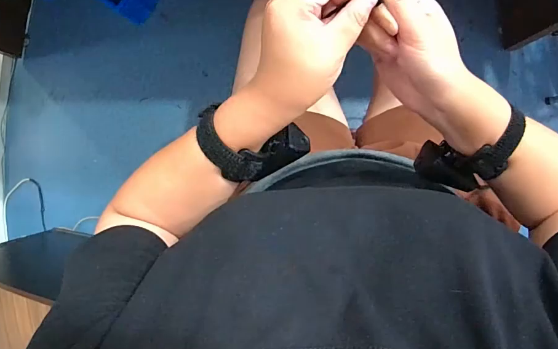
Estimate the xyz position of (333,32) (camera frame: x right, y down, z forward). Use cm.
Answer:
(3.8, -9.5, 24.3)

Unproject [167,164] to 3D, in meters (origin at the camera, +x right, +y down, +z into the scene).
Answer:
(-0.101, -0.008, 0.336)

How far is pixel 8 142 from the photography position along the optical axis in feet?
3.704

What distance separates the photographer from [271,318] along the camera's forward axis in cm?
20.2

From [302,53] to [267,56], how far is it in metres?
0.025

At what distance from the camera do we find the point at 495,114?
27.7 centimetres

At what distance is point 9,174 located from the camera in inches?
44.86

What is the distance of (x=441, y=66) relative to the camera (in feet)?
0.839

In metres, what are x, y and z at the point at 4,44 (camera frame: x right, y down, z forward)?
(-1.013, -0.445, 1.074)

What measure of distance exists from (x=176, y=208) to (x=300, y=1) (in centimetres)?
20.1

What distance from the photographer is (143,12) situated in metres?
1.023

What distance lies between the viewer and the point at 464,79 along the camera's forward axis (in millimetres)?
263

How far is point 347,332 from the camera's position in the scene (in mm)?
192

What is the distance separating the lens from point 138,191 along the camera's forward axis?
0.337 m
